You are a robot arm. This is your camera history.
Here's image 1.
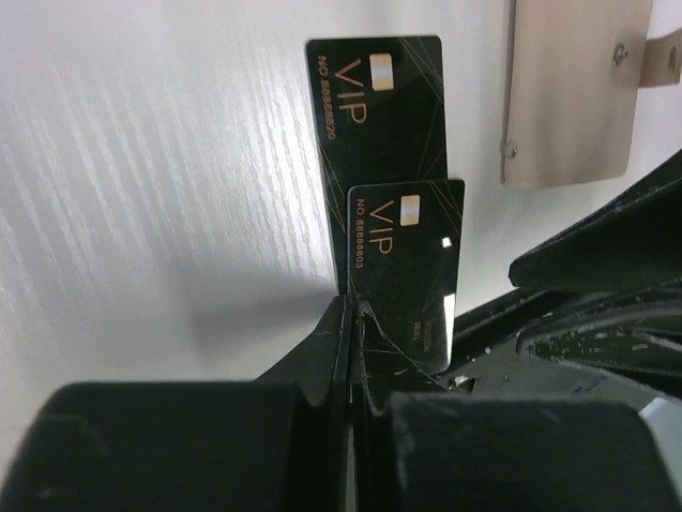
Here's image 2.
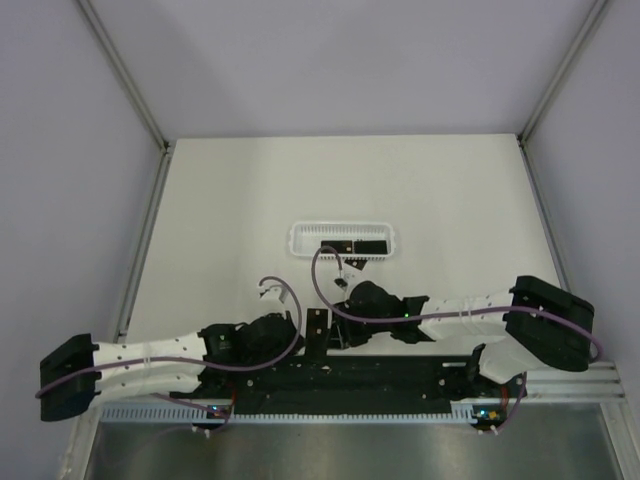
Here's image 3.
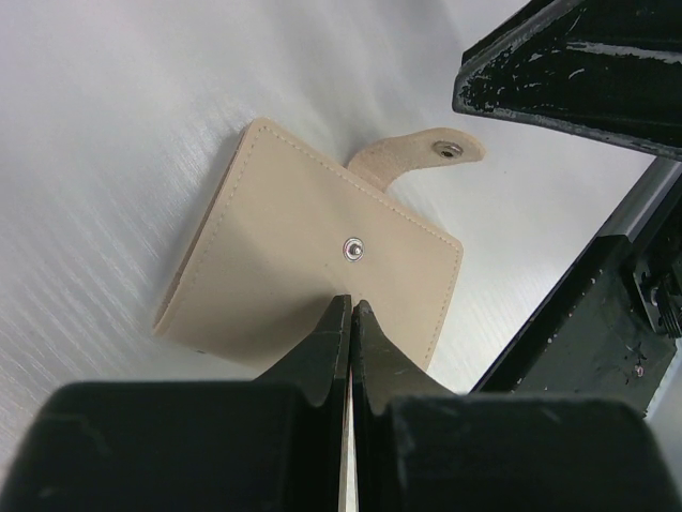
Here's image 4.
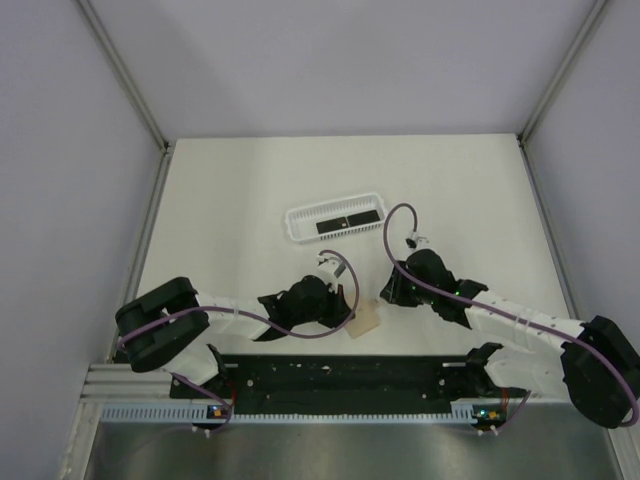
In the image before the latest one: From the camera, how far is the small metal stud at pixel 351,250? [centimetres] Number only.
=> 15.2
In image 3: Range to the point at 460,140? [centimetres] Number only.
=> 14.0
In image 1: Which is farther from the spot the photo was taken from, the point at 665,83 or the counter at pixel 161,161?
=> point at 665,83
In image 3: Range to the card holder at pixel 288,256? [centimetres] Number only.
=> 13.9
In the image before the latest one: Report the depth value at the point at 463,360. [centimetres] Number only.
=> 20.6
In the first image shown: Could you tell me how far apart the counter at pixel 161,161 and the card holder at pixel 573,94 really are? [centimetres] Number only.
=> 15.6
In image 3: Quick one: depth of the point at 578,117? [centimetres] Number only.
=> 12.9
